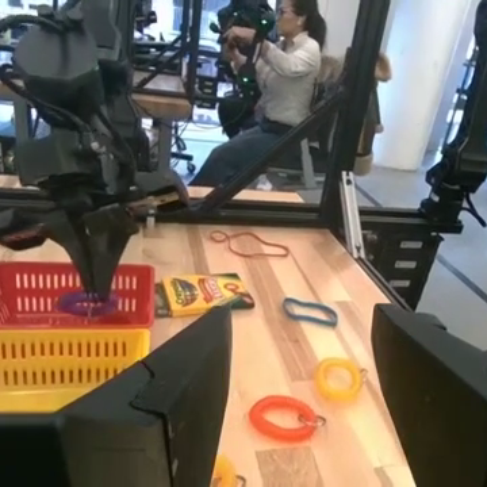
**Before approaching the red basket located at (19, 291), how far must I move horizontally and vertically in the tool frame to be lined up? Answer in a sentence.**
The alignment correction needed for the red basket located at (19, 291) in the tool frame is 261 mm left and 135 mm down.

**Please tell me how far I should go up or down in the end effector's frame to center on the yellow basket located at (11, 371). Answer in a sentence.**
The gripper-frame vertical offset from the gripper line to the yellow basket located at (11, 371) comes out to 158 mm down.

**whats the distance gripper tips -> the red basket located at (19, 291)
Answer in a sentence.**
The red basket located at (19, 291) sits 419 mm from the gripper's fingertips.

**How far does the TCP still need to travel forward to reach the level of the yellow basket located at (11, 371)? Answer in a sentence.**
The approach depth from the fingertips to the yellow basket located at (11, 371) is about 197 mm.

